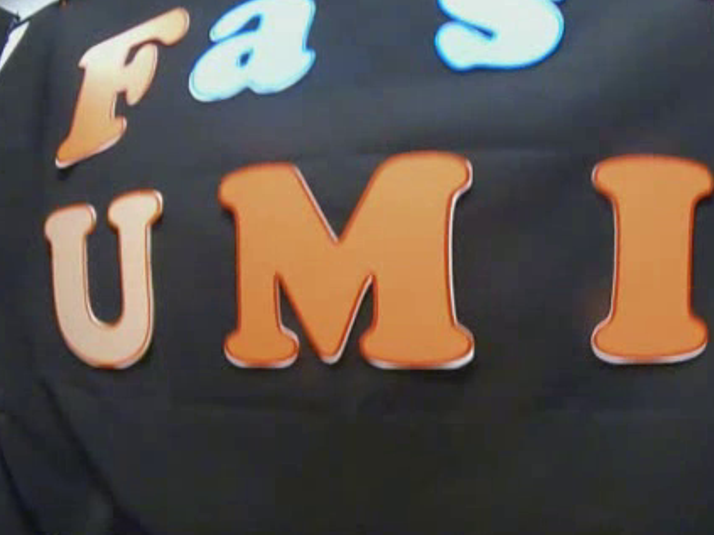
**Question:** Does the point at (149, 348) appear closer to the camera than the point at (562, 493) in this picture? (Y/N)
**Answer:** N

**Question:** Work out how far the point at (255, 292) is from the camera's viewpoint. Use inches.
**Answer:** The distance between the lens and the point at (255, 292) is 28.8 inches.

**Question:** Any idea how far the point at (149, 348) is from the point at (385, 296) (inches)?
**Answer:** The point at (149, 348) and the point at (385, 296) sit about 15.0 inches from each other.

